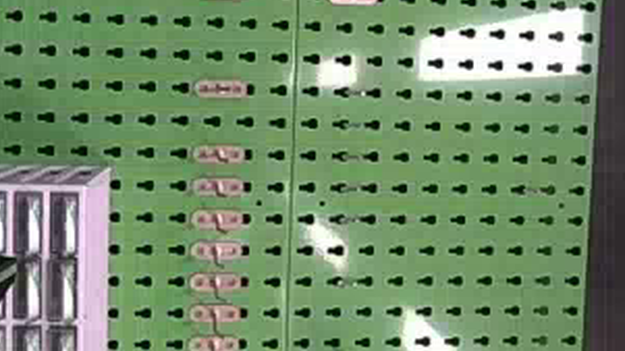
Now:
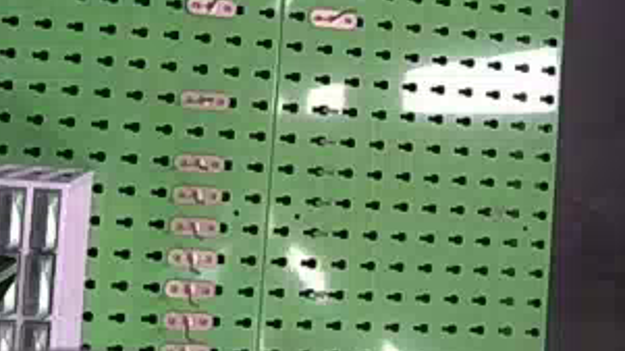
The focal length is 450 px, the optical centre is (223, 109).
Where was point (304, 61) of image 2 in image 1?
[323, 41]
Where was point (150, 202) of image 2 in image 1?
[170, 196]
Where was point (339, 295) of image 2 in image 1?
[368, 282]
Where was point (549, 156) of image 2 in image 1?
[586, 129]
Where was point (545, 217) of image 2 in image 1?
[582, 192]
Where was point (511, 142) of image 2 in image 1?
[546, 115]
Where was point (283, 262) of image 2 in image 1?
[309, 251]
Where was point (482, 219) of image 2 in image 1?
[516, 197]
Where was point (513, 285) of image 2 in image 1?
[550, 263]
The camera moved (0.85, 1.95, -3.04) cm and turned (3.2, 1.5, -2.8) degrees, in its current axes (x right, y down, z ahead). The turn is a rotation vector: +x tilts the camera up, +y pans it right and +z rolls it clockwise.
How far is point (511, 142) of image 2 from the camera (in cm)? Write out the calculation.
In image 1: (546, 115)
Lens distortion: small
Without the rotation = (546, 115) rotated by (-3.2, -1.5, 2.8) degrees = (528, 155)
Shift in x = 528 - 511 = 17 px
Pixels from centre = 528 - 223 = 305 px
Depth = (focal length * move right - pixels from centre * move ahead) / shift = (450 * 0.85 - 305 * (-3.04)) / 17 = (382.5 - (-927.2)) / 17 = 1309.7 / 17 = 77.0 cm
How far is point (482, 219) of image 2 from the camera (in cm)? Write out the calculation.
In image 1: (516, 197)
Lens distortion: small
Without the rotation = (516, 197) rotated by (-3.2, -1.5, 2.8) degrees = (498, 236)
Shift in y = 236 - 219 = 17 px
Pixels from centre = 236 - 109 = 127 px
Depth = (focal length * move down - pixels from centre * move ahead) / shift = (450 * 1.95 - 127 * (-3.04)) / 17 = (877.5 - (-386.08)) / 17 = 1263.58 / 17 = 74.3 cm
